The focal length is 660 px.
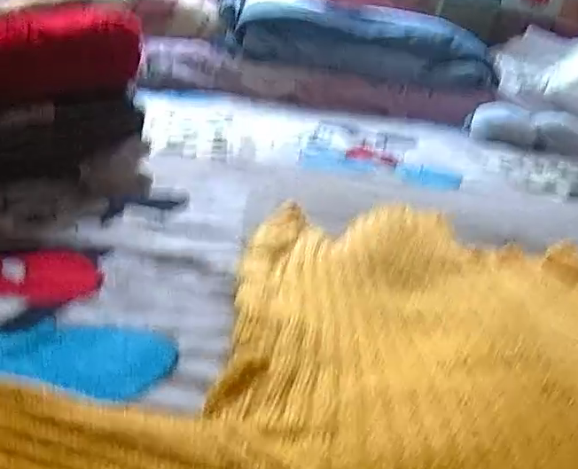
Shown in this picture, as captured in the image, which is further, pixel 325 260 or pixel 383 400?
pixel 325 260

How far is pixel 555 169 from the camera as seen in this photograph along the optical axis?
936 mm

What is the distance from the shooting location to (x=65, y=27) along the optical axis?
47.5 centimetres

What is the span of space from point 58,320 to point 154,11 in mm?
1191

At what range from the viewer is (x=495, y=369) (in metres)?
0.27

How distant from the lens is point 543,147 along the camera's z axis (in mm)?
1135

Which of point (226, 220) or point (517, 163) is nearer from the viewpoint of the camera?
point (226, 220)

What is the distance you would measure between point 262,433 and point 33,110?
365mm

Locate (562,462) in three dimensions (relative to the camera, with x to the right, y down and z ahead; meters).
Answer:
(0.094, 0.078, 0.205)

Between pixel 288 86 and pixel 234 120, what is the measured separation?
339mm

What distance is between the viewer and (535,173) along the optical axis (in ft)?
2.84

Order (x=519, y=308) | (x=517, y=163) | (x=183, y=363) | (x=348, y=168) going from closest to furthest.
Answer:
(x=183, y=363) → (x=519, y=308) → (x=348, y=168) → (x=517, y=163)

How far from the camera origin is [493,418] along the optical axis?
229 mm

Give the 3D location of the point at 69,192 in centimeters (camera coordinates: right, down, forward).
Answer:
(-17.3, -3.8, 50.2)

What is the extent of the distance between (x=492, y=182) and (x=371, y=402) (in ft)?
1.88

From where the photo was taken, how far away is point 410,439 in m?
0.21

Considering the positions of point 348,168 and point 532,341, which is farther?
point 348,168

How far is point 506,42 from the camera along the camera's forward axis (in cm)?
175.5

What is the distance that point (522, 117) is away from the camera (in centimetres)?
113.1

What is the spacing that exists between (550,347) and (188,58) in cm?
112.3

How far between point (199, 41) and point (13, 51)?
3.028 feet

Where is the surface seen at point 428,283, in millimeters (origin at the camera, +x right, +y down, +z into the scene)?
(78, 27, 364)

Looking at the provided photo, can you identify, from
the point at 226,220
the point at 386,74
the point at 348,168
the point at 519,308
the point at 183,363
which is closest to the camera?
the point at 183,363
